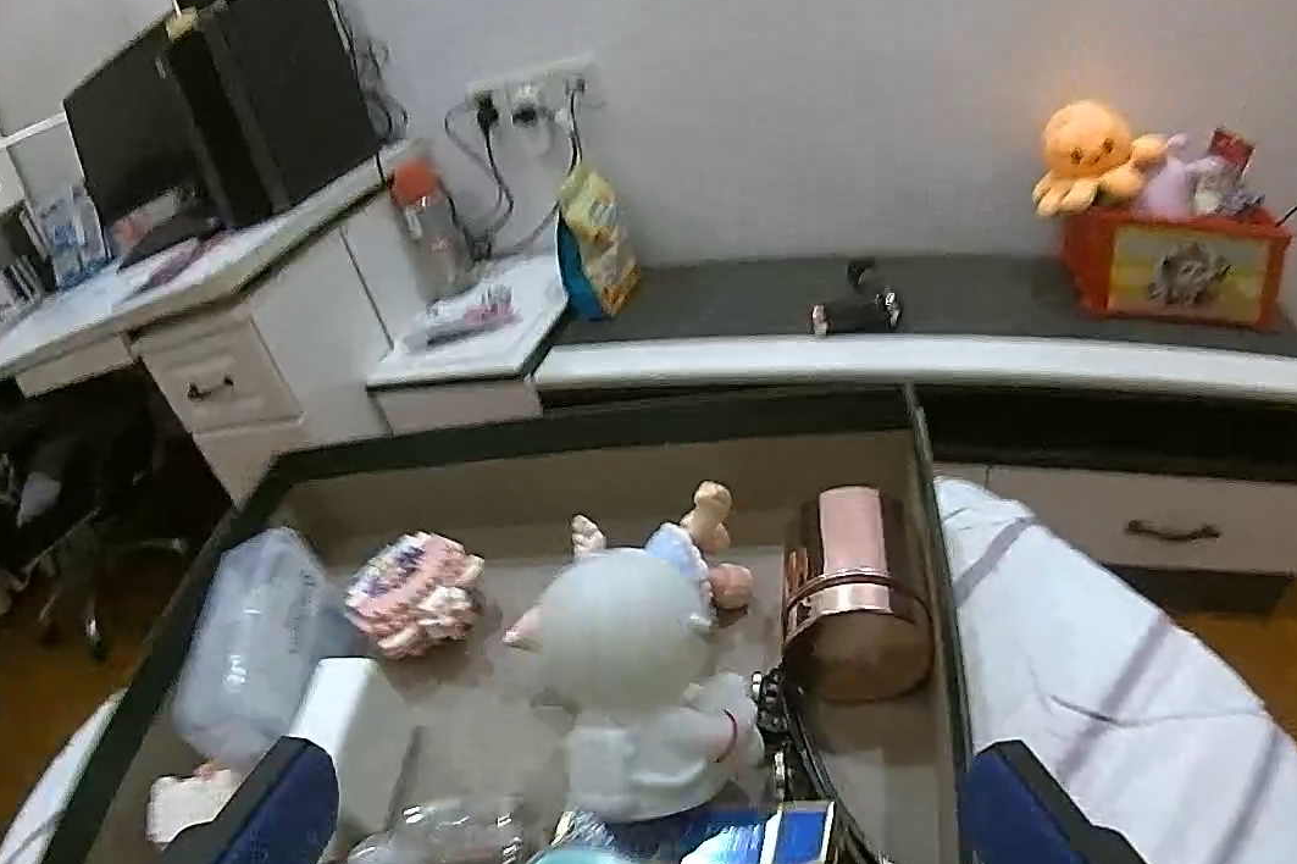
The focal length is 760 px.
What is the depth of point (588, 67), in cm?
105.5
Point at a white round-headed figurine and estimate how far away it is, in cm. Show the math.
Position in the image: (657, 742)
Edges: (620, 550), (672, 813)
Apparent span = sqrt((672 - 620)**2 + (813 - 550)**2) = 268 px
Real span ~ 6.8 cm
Distance = focal length * real span / apparent span = 760 * 6.8 / 268 = 19.3 cm
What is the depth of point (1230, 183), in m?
0.784
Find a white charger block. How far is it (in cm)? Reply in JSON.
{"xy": [352, 709], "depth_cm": 22.1}
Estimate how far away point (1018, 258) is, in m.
1.055
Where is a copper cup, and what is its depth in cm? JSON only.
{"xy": [853, 582], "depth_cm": 20.6}
